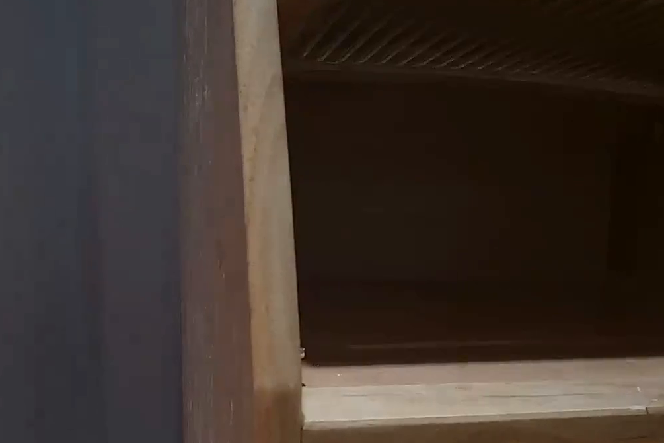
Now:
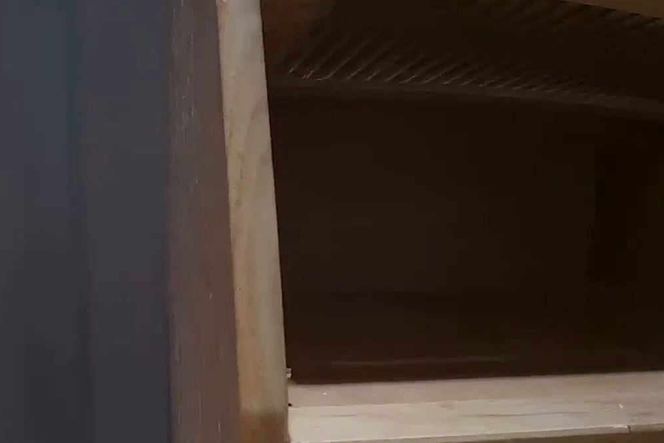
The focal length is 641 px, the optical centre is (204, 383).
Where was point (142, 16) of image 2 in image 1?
[154, 5]
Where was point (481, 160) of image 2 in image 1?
[497, 147]
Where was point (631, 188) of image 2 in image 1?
[647, 176]
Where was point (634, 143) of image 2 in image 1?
[651, 130]
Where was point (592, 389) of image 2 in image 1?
[609, 373]
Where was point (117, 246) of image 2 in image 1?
[129, 235]
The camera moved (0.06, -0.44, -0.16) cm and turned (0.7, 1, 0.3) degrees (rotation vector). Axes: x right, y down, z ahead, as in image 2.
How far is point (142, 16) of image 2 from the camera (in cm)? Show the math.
In image 1: (154, 5)
Lens distortion: too large to triangulate
Depth by eye ~ 97.9 cm
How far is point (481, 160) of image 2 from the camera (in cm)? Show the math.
In image 1: (497, 147)
Lens distortion: too large to triangulate
Depth by eye ~ 53.4 cm
